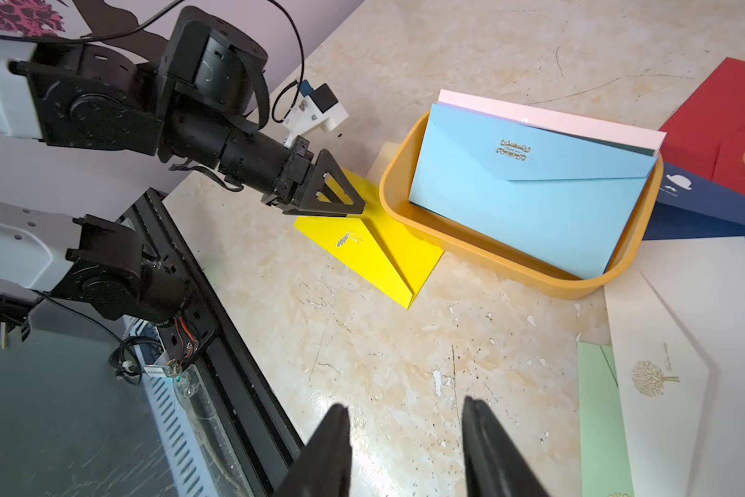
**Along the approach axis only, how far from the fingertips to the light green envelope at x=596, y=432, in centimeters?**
That'd be 10.1 centimeters.

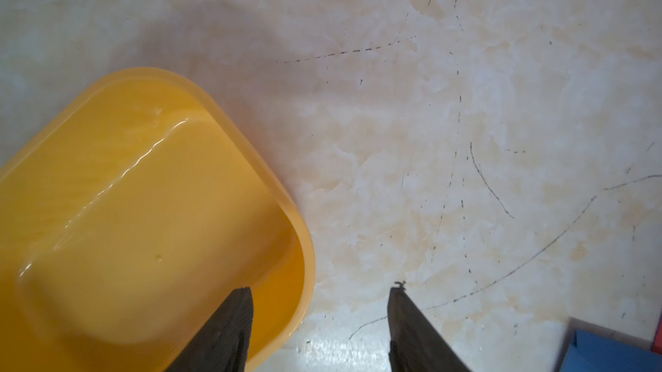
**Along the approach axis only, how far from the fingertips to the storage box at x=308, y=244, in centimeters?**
That'd be 3.3 centimeters.

